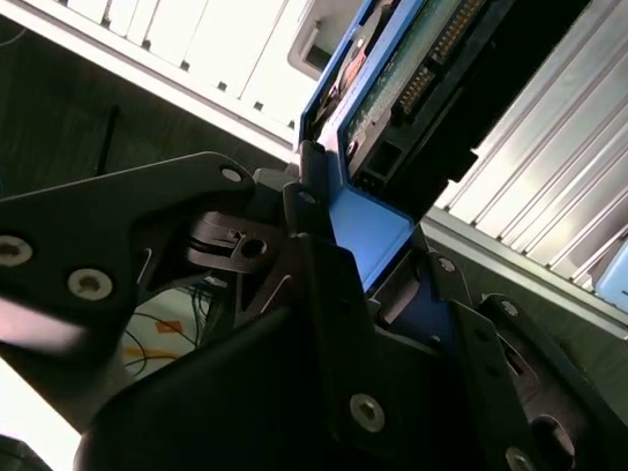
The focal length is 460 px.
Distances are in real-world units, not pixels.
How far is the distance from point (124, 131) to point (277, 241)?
136.5 cm

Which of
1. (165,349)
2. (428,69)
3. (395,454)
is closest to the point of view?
(395,454)

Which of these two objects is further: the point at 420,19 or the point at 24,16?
the point at 24,16

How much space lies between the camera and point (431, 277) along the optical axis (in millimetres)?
120

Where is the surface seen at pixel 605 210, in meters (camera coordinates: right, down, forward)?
(0.336, -0.029, 0.517)

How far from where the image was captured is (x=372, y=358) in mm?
78

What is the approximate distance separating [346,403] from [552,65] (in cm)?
47.1

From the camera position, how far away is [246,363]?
0.072 meters

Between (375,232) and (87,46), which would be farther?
(87,46)

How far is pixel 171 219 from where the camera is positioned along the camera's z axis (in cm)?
9.5

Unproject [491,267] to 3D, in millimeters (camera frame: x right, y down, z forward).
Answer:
(218, 39, 560)

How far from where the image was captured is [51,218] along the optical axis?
7.6 centimetres

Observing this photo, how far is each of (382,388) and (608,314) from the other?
643mm

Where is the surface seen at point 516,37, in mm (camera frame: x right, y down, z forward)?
(49, -48, 107)

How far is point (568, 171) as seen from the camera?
1.615 ft

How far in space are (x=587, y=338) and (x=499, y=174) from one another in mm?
1548

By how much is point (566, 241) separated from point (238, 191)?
0.537 metres

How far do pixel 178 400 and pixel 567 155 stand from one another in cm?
52.2

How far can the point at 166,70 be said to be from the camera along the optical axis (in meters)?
0.444

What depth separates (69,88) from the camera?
1265 mm

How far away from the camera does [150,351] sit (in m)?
1.591

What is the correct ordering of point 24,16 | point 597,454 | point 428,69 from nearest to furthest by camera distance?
1. point 597,454
2. point 428,69
3. point 24,16
